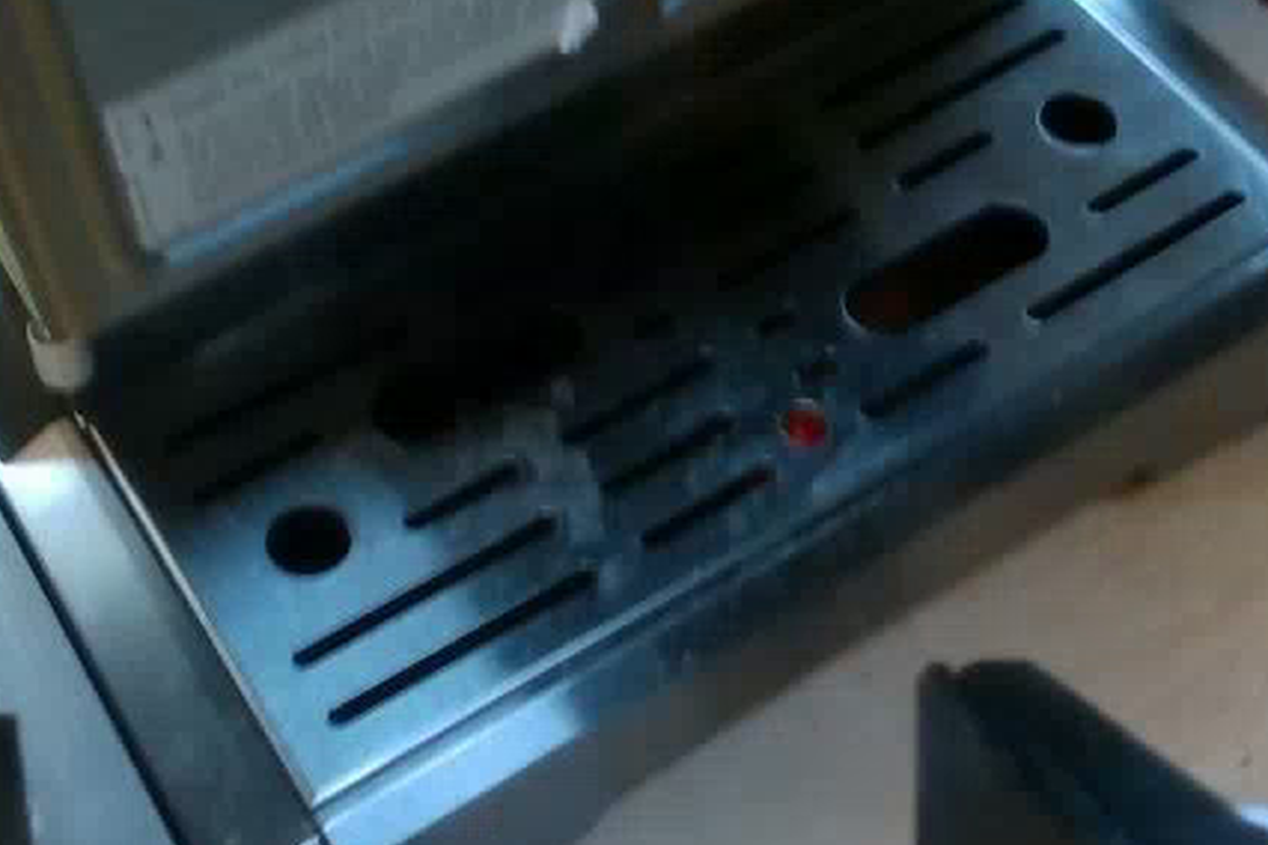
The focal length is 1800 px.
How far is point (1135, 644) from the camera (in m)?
0.442
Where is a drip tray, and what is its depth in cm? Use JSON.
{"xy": [504, 525], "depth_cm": 40.0}
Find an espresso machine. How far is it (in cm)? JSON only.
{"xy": [570, 177], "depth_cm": 45.1}
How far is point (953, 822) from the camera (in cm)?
11.3
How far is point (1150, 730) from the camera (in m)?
0.430
